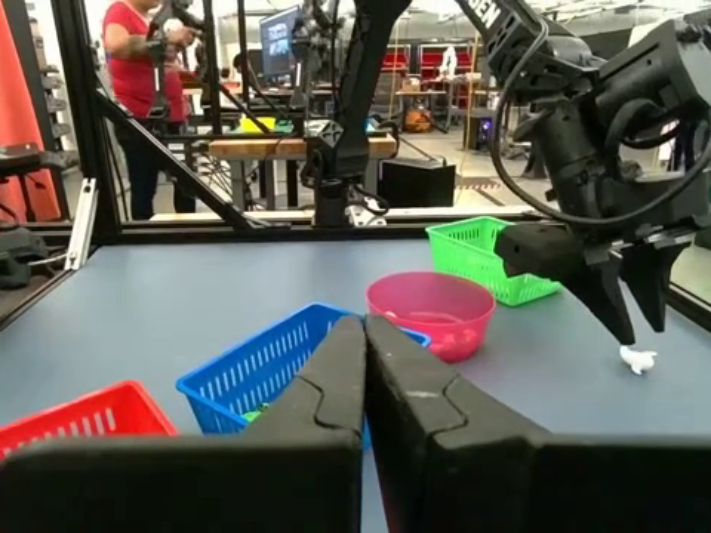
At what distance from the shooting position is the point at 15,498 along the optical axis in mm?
34

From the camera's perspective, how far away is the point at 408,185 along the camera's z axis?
2.521 m

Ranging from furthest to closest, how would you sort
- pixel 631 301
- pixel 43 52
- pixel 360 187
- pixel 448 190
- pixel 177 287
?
1. pixel 43 52
2. pixel 448 190
3. pixel 360 187
4. pixel 177 287
5. pixel 631 301

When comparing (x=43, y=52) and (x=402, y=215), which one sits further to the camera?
(x=43, y=52)

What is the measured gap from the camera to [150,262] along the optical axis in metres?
0.678

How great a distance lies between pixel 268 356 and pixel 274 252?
0.366 metres

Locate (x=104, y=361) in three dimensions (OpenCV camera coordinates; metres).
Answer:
(-0.233, 0.089, 0.427)

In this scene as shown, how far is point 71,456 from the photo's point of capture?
33 millimetres

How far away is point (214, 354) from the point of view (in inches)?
17.37

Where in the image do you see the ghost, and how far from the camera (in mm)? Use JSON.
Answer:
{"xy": [640, 360], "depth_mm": 426}

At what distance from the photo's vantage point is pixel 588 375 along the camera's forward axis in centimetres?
42.2

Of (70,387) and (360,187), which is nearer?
(70,387)

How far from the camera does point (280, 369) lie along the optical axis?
1.252 ft

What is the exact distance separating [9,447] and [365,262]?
19.06 inches

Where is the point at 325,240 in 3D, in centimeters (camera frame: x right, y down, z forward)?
(-5.0, -4.2, 77.3)

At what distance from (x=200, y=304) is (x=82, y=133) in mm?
347

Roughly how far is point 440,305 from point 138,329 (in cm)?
31.7

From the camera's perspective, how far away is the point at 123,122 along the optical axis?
70.1 cm
